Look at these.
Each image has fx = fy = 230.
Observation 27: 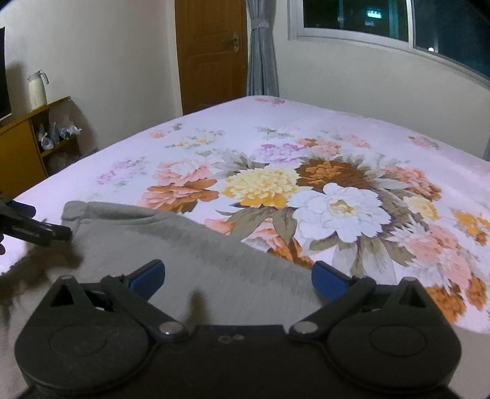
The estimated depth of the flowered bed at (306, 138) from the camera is 0.54 m.
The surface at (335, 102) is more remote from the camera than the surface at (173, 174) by 1.00 m.
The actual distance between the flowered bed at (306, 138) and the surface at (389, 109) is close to 1.16 m.
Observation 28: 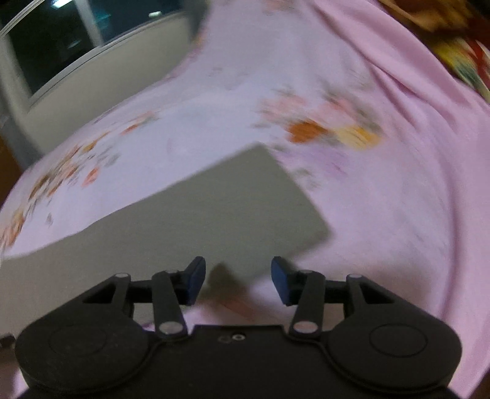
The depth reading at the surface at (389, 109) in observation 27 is 1.19 m.
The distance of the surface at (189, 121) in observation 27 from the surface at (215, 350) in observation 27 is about 0.71 m.
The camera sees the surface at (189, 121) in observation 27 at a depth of 0.67 m.
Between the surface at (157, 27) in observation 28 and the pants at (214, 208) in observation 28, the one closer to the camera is the pants at (214, 208) in observation 28.
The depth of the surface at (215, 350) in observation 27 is 0.05 m.
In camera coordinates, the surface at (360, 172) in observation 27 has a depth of 0.39 m.
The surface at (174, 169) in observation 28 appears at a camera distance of 0.31 m.
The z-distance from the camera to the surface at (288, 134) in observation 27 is 0.57 m.
